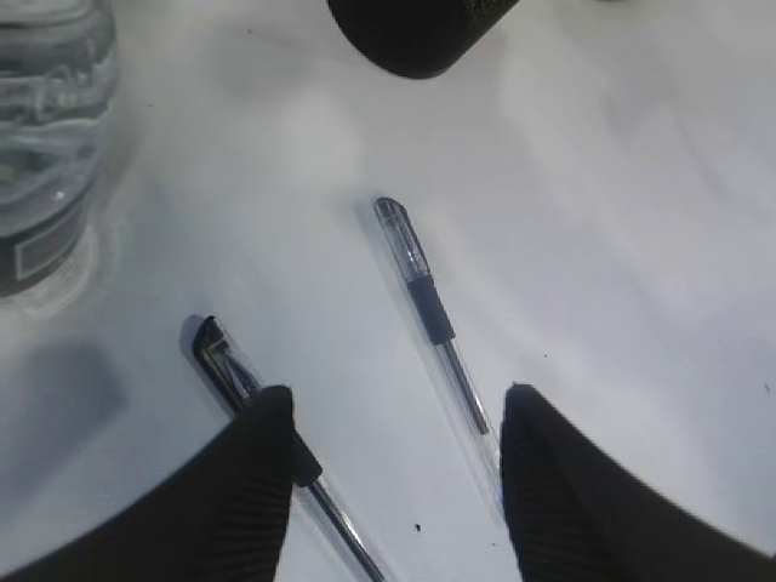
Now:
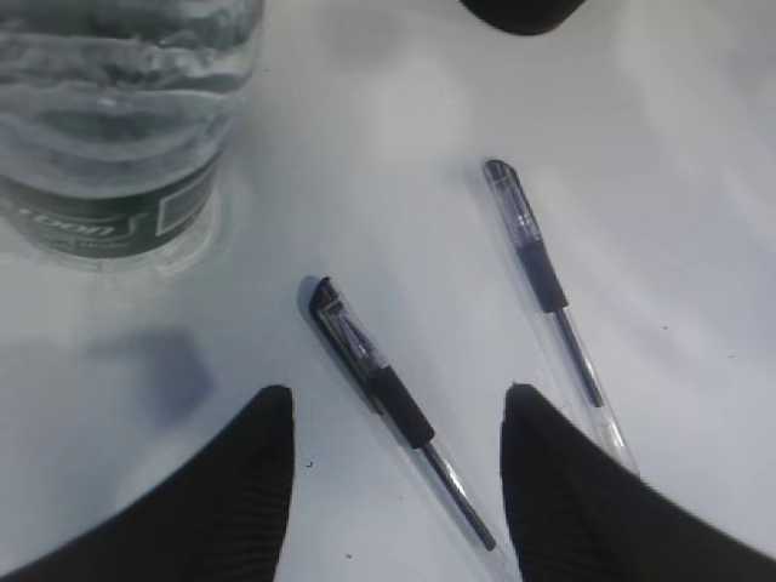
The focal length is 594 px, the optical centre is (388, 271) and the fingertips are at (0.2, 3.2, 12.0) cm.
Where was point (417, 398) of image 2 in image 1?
[303, 434]
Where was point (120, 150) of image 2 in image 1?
out of view
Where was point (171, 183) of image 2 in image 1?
[23, 230]
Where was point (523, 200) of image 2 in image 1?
[412, 237]
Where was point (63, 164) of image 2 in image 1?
out of view
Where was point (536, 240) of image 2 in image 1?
[425, 275]
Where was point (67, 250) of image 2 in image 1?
out of view
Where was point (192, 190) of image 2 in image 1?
[52, 234]
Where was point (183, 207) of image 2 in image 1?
[47, 250]
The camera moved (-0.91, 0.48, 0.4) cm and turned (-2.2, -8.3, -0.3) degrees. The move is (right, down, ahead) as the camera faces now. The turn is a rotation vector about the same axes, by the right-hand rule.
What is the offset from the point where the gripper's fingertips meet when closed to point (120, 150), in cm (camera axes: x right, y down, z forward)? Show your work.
Same point in image 1: out of view, so can't triangulate
Depth: about 10.2 cm
Right of the camera = (x - centre x) * depth / focal length = (120 - 388) * 10.2 / 594 = -4.6 cm
Down from the camera = (y - centre y) * depth / focal length = (150 - 271) * 10.2 / 594 = -2.1 cm
Offset = (right, down, depth) - fingertips = (-4.6, -2.1, 10.2) - (0.2, 3.2, 12.0) = (-4.8, -5.3, -1.8) cm
Would closing now pinch that exact spot? no
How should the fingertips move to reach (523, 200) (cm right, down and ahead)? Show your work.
Same point in image 1: (412, 237)
Lens distortion: small
With the camera's turn undone = (412, 237) rotated by (2.2, 8.3, 0.3) degrees = (500, 214)
Parallax in x = 500 - 523 = -23 px
Pixels from centre = 500 - 388 = 112 px
Depth = (focal length * move right - pixels from centre * move ahead) / parallax = (594 * (-0.91) - 112 * 0.4) / (-23) = (-540.54 - 44.8) / (-23) = -585.34 / (-23) = 25.4 cm
Right of the camera = (x - centre x) * depth / focal length = (523 - 388) * 25.4 / 594 = 5.8 cm
Down from the camera = (y - centre y) * depth / focal length = (200 - 271) * 25.4 / 594 = -3.0 cm
Offset = (right, down, depth) - fingertips = (5.8, -3.0, 25.4) - (0.2, 3.2, 12.0) = (5.6, -6.2, 13.4) cm
Would closing now pinch that exact spot? no
